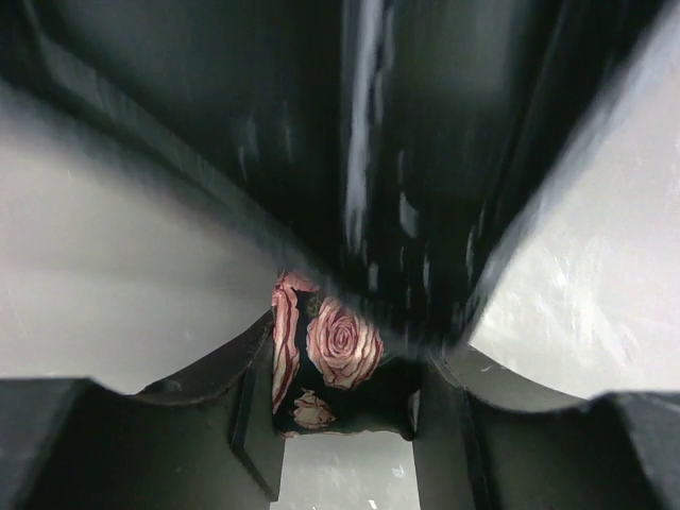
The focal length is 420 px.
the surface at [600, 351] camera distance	152 mm
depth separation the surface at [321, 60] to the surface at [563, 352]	109 mm
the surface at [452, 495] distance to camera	81 mm
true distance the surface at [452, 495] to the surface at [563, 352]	93 mm
